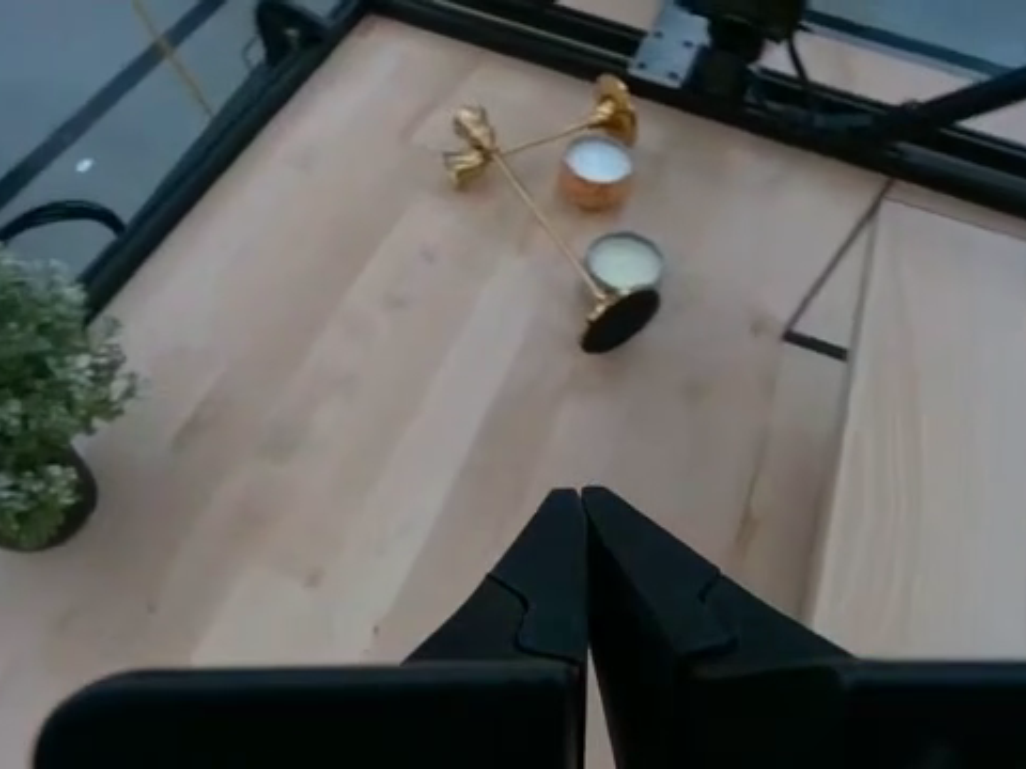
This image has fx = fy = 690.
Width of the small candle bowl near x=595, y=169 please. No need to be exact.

2 inches.

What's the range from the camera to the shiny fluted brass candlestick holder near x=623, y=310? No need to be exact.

19 inches.

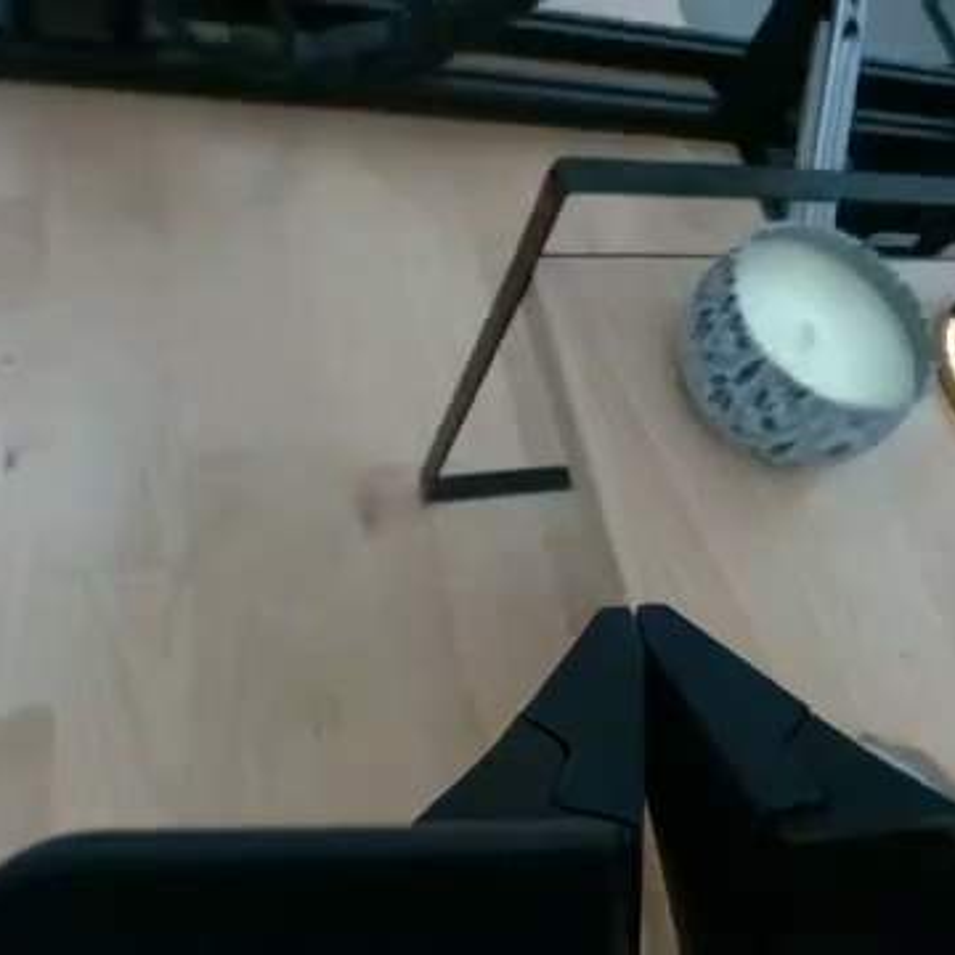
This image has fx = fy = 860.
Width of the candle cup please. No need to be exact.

2 inches.

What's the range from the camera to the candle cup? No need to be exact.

8 inches.

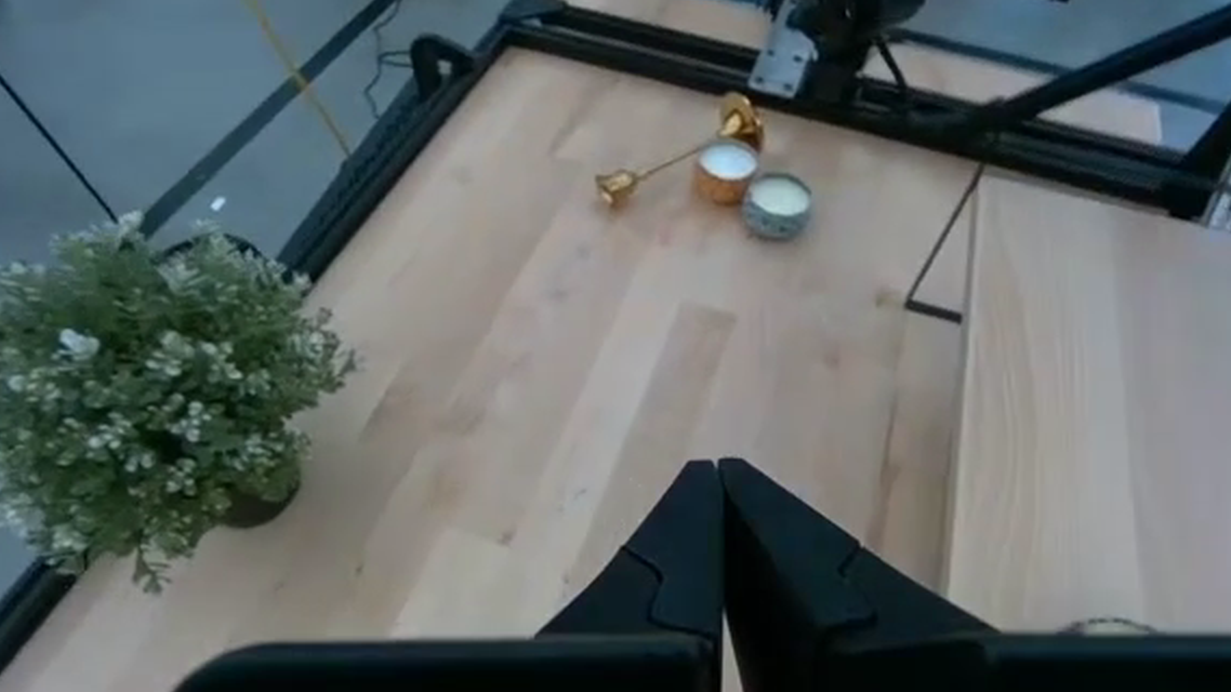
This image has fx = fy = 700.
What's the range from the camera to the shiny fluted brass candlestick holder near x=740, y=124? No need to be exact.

26 inches.

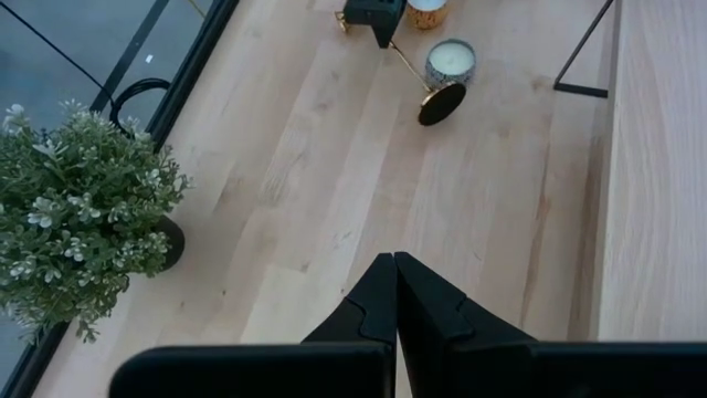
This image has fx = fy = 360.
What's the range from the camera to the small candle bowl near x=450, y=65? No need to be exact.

17 inches.

